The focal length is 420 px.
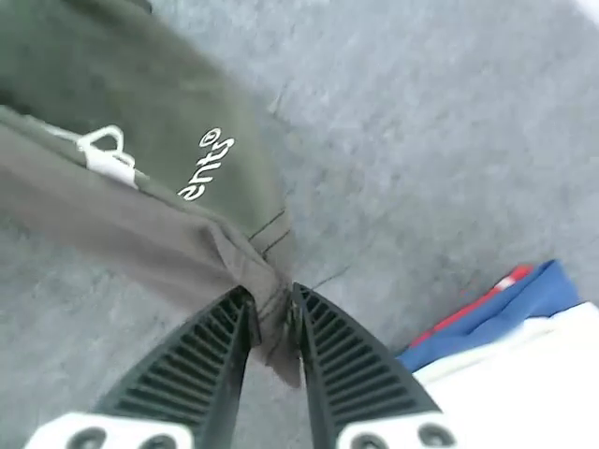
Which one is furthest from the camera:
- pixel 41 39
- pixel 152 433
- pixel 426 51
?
pixel 426 51

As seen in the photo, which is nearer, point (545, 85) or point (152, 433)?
point (152, 433)

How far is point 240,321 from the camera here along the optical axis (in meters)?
0.11

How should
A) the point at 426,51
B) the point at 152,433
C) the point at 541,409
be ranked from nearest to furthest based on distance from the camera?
the point at 152,433, the point at 541,409, the point at 426,51

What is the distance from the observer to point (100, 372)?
0.27 metres

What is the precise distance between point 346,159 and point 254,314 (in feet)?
0.67

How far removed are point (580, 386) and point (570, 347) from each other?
0.03 meters

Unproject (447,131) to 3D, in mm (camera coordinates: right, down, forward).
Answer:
(107, -72, 324)

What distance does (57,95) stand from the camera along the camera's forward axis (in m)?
0.25

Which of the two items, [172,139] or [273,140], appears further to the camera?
[273,140]

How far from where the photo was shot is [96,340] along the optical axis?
0.27 metres

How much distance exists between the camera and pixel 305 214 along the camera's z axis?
30.1cm

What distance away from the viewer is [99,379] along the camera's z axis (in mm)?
274

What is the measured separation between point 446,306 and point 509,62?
0.655 feet

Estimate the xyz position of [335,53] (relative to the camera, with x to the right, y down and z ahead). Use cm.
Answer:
(1.9, -12.3, 30.3)

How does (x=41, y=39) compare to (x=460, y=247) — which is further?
(x=460, y=247)

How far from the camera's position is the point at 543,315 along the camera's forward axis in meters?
0.31

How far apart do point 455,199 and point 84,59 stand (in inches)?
10.58

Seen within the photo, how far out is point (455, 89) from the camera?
32.5 centimetres

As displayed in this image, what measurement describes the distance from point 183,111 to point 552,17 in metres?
0.31

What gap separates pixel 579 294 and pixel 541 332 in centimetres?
8.2

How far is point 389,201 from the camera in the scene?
315 millimetres

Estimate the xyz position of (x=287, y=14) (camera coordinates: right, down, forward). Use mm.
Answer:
(-14, -147, 295)
